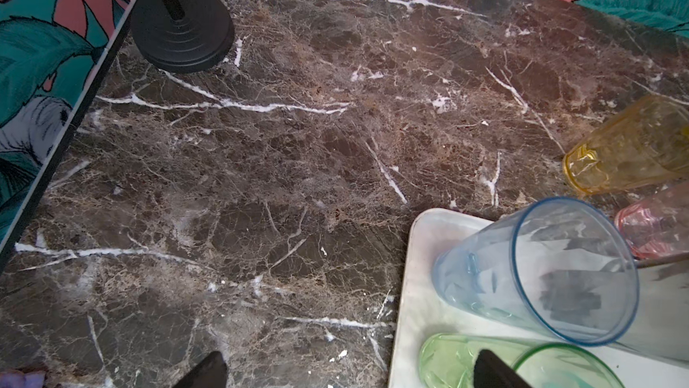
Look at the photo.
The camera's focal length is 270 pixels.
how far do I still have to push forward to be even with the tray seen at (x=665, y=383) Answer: 4.8 inches.
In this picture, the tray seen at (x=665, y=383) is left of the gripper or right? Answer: Right.
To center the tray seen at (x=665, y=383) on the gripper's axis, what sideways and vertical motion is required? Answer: Right by 13.7 inches / down by 7.9 inches.
